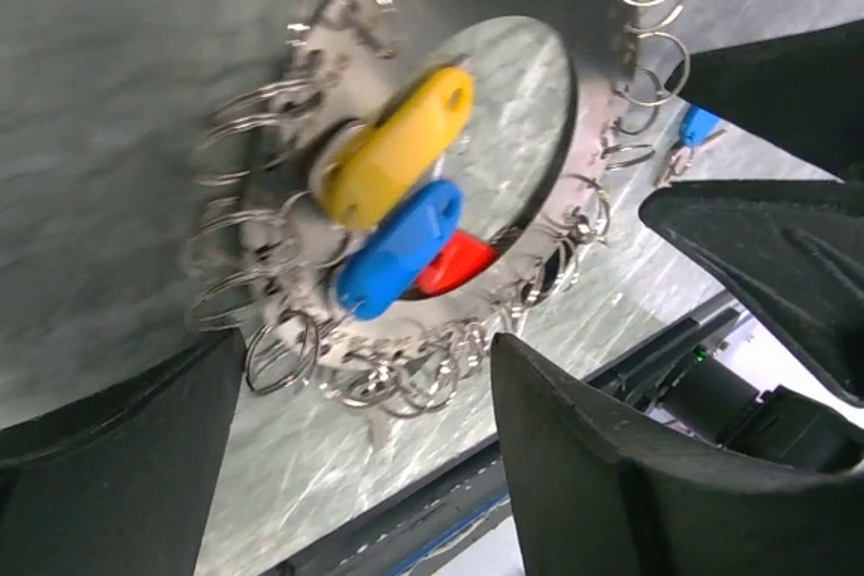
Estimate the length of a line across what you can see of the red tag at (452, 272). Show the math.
True span ≈ 2.3 cm
Endpoints: (434, 294), (479, 241)
Span in the image = √((479 - 434)² + (294 - 241)²) = 70 px
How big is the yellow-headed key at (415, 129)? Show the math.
True span ≈ 4.8 cm
Endpoints: (329, 216), (469, 77)
Span in the image = √((469 - 329)² + (216 - 77)²) = 197 px
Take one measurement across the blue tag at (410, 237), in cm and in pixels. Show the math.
True span ≈ 4.7 cm
Endpoints: (346, 310), (456, 186)
Span in the image = √((456 - 346)² + (310 - 186)²) = 166 px
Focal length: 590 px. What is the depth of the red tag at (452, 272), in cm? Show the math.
Distance from the camera = focal length × true span / span in the image = 590 × 2.3 / 70 = 19.4 cm
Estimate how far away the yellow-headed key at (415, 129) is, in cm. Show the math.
Distance from the camera = focal length × true span / span in the image = 590 × 4.8 / 197 = 14.4 cm
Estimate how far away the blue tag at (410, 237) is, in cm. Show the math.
Distance from the camera = focal length × true span / span in the image = 590 × 4.7 / 166 = 16.7 cm
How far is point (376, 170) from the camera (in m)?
0.135
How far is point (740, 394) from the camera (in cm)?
47.2
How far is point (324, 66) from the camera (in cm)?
12.1
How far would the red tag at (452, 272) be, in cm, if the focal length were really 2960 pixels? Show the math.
Distance from the camera = focal length × true span / span in the image = 2960 × 2.3 / 70 = 97.3 cm
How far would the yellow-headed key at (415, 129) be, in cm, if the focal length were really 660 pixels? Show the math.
Distance from the camera = focal length × true span / span in the image = 660 × 4.8 / 197 = 16.1 cm
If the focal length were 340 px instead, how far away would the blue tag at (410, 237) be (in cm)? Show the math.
Distance from the camera = focal length × true span / span in the image = 340 × 4.7 / 166 = 9.6 cm
